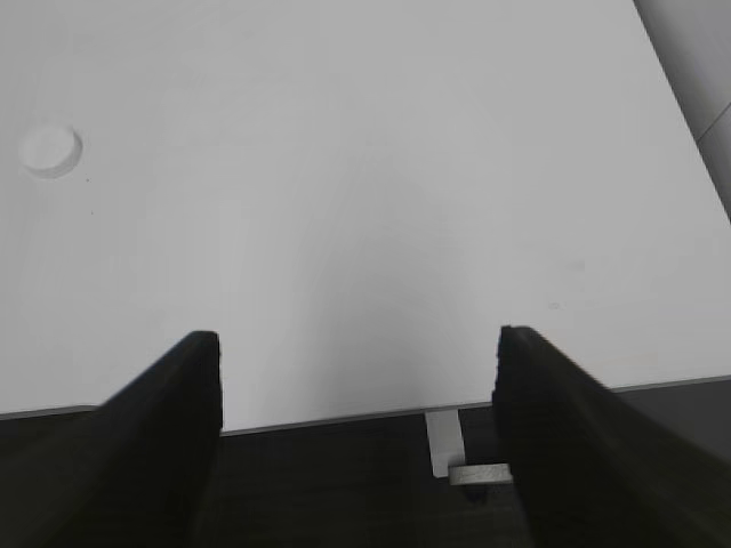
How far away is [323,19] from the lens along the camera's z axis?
0.48 meters

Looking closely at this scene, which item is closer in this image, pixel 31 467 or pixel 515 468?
pixel 31 467

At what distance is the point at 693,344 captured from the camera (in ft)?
1.20

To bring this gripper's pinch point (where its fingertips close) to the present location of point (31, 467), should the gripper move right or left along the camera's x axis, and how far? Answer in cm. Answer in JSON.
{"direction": "left", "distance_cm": 4.1}

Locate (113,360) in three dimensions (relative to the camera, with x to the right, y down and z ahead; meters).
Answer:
(-0.159, 0.067, 0.352)

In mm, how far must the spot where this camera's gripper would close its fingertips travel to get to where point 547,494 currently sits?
43

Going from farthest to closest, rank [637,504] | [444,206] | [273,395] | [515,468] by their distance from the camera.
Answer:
[444,206] → [273,395] → [515,468] → [637,504]

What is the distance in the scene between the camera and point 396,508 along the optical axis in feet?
3.24

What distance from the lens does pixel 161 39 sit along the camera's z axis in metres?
0.46

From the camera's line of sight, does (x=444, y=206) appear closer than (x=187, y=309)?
No

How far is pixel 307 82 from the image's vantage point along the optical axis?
447mm

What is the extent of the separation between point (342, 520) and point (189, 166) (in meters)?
0.78

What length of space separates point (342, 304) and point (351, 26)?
0.25 m

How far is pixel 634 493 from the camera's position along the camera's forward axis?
0.220ft

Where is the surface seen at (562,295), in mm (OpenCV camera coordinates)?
(130, 28, 377)

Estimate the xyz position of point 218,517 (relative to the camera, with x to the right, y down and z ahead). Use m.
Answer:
(-0.260, 0.460, 0.983)

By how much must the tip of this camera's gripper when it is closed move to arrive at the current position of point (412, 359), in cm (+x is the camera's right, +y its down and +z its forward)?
(3.0, 4.2, 23.5)

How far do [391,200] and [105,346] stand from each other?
0.21m

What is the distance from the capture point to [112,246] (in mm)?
385

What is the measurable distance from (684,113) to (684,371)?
0.766 ft

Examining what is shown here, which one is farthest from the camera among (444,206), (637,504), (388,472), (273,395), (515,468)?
(388,472)

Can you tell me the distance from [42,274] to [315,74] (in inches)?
9.70

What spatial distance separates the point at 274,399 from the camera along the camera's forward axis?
1.128ft

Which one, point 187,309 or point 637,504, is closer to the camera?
point 637,504

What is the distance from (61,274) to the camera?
37.5 centimetres

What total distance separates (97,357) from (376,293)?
0.18 meters

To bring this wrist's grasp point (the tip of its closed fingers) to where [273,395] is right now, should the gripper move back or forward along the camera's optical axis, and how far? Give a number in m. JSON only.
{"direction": "forward", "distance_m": 0.223}
